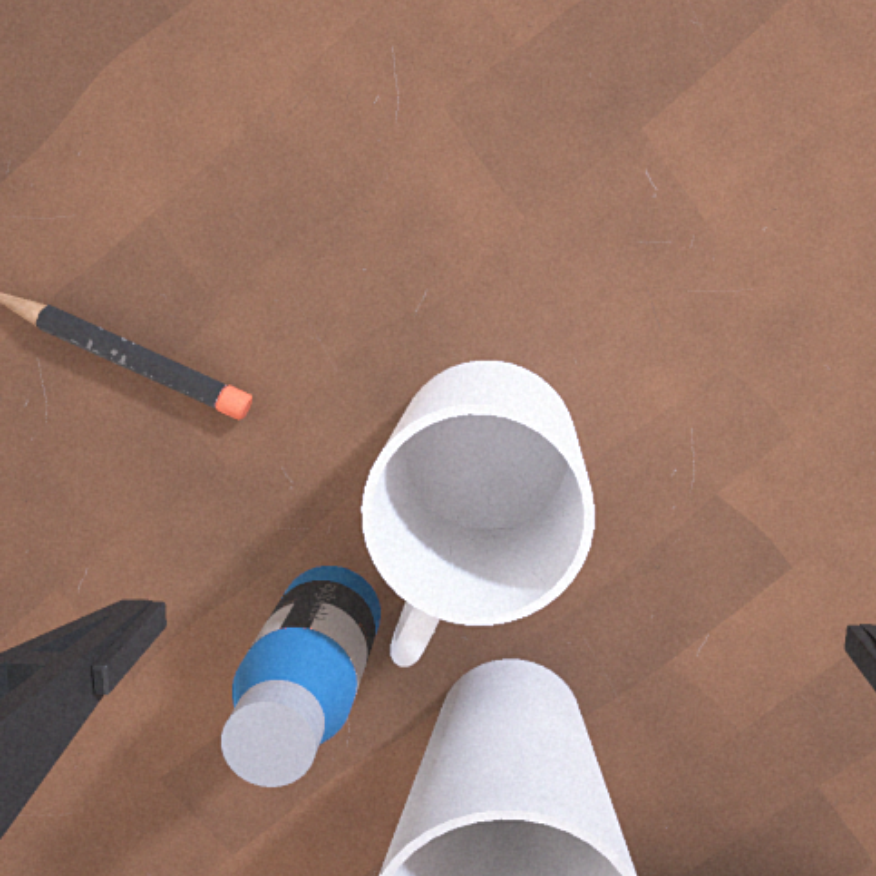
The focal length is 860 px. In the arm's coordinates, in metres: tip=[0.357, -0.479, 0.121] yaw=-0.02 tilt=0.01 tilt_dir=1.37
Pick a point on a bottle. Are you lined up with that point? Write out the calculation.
Bottle: at (300, 675)
Spot straight below the gripper: (511, 385)
Gap right in the picture ≈ -0.067 m
Gap up in the picture ≈ -0.086 m
Picture right, in the arm's axes = (cos(yaw), sin(yaw)) = (cos(-0.02), sin(-0.02)) = (1.000, -0.020)
Picture up, in the arm's axes = (-sin(yaw), cos(yaw)) = (0.020, 1.000)
Move = gap right · picture right + gap up · picture up = -0.067 · (1.000, -0.020) + (-0.086) · (0.020, 1.000) = (-0.069, -0.085) m
New position = tip + move = (0.357, -0.479) + (-0.069, -0.085) = (0.288, -0.564) m
Length of the move = √((-0.069)² + (-0.085)²) = 0.109 m
Lined up (within 0.02 m)? 0.109 ≥ 0.02, so no
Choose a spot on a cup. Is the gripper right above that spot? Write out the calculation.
Cup: at (508, 771)
Spot straight below the gripper: (511, 385)
Gap right in the picture ≈ 0.003 m
Gap up in the picture ≈ -0.109 m
Picture right, in the arm's axes = (cos(yaw), sin(yaw)) = (cos(-0.02), sin(-0.02)) = (1.000, -0.020)
Picture up, in the arm's axes = (-sin(yaw), cos(yaw)) = (0.020, 1.000)
Move = gap right · picture right + gap up · picture up = 0.003 · (1.000, -0.020) + (-0.109) · (0.020, 1.000) = (0.001, -0.109) m
New position = tip + move = (0.357, -0.479) + (0.001, -0.109) = (0.358, -0.588) m
Length of the move = √(0.001² + (-0.109)²) = 0.109 m
Lined up (within 0.02 m)? 0.109 ≥ 0.02, so no
